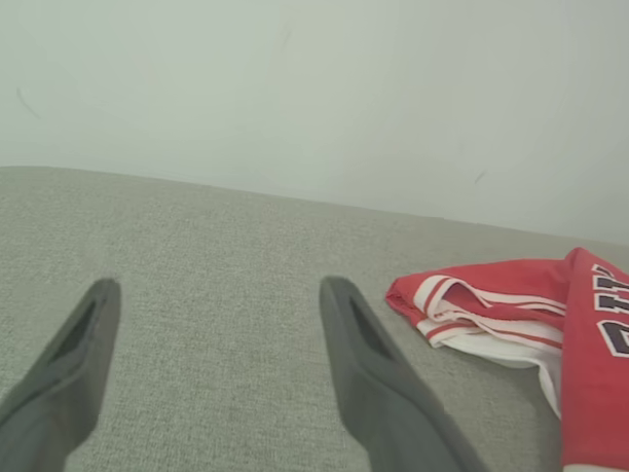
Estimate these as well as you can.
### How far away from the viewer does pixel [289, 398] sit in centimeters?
About 25 centimetres.

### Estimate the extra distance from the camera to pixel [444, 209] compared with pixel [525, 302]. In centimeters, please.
About 39 centimetres.

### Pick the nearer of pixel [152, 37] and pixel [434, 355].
Pixel [434, 355].

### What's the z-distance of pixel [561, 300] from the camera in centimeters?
About 31 centimetres.

